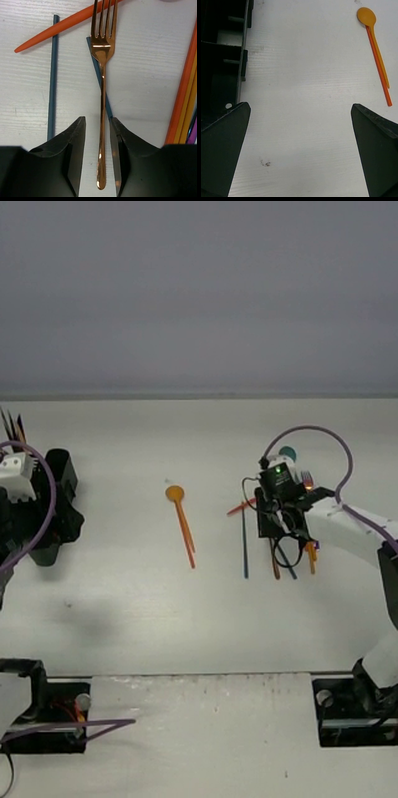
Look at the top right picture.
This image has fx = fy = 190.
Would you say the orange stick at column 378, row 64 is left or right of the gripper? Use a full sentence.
The orange stick at column 378, row 64 is positioned to the gripper's right.
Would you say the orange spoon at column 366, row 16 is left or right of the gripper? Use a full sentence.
The orange spoon at column 366, row 16 is positioned to the gripper's right.
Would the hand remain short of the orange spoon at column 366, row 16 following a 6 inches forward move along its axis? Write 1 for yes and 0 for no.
1
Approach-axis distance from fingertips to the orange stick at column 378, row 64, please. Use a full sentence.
The approach depth from the fingertips to the orange stick at column 378, row 64 is about 19.2 centimetres.
